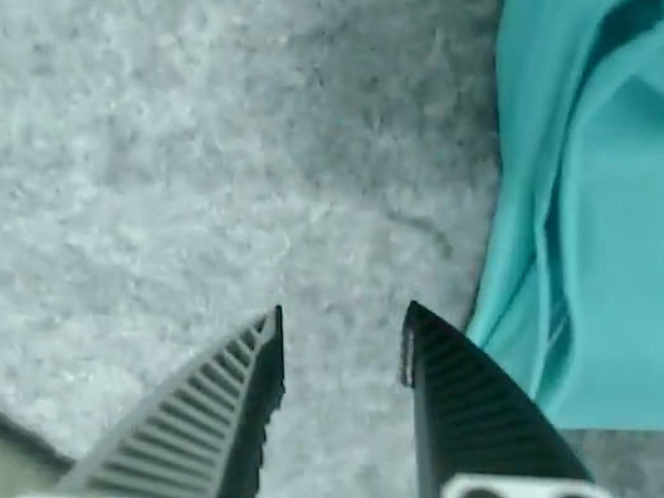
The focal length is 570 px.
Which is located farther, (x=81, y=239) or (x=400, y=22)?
(x=81, y=239)

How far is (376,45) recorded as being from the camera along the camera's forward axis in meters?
0.147

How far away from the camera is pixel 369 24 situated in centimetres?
14.4

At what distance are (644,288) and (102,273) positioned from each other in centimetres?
16.3

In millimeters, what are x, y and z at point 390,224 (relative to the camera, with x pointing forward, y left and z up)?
(167, -17, 7)

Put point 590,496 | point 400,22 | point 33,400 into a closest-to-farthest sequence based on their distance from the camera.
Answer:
point 590,496 → point 400,22 → point 33,400

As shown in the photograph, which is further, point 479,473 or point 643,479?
point 643,479

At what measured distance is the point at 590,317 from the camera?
176mm

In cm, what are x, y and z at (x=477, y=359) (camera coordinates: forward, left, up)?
(11.1, -2.8, -2.1)

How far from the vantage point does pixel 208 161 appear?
0.157 meters

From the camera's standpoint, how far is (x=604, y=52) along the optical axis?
141mm

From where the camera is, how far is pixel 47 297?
0.174 meters

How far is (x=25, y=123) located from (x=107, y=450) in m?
0.104

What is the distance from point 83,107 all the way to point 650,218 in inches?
6.33

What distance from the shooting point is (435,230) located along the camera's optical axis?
16.8 centimetres

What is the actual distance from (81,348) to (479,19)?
6.03 inches

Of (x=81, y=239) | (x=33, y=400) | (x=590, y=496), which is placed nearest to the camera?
(x=590, y=496)

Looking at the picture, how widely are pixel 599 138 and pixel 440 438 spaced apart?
0.103 metres

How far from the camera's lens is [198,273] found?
0.563 feet

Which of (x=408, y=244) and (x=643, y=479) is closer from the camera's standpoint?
(x=408, y=244)

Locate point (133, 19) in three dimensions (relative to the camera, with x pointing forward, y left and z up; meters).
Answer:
(0.142, 0.050, 0.058)

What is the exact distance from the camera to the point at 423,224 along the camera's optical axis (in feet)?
0.549

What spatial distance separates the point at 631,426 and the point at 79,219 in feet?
0.617
